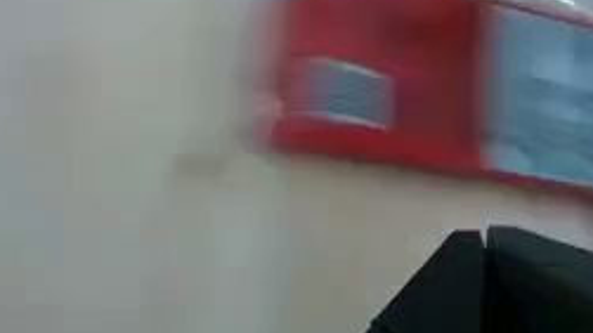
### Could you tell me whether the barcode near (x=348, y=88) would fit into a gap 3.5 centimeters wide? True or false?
True

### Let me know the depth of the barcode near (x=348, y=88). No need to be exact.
17 centimeters

